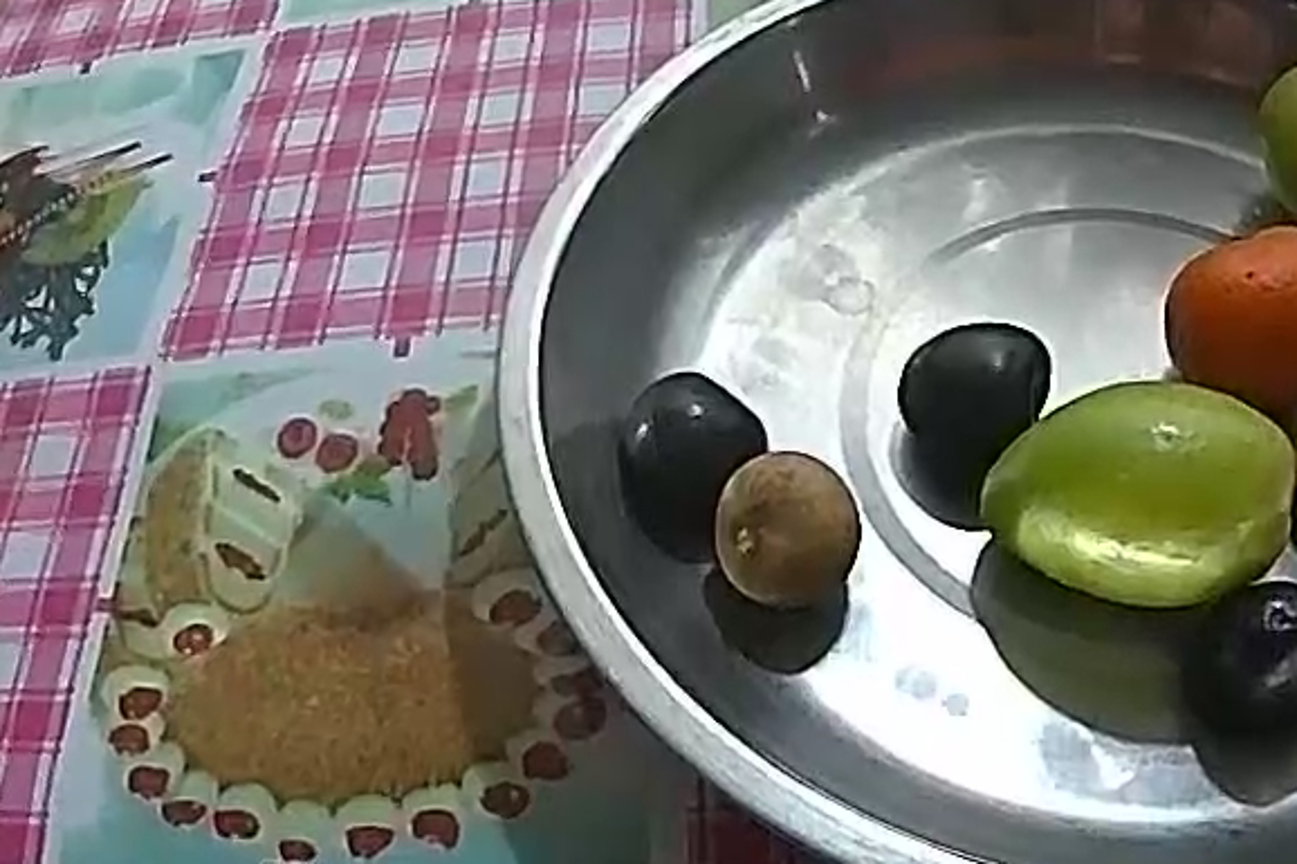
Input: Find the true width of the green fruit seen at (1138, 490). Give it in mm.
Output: 52 mm.
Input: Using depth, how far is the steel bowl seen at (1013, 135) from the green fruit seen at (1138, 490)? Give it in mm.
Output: 121 mm.
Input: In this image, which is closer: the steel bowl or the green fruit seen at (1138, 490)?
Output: The green fruit.
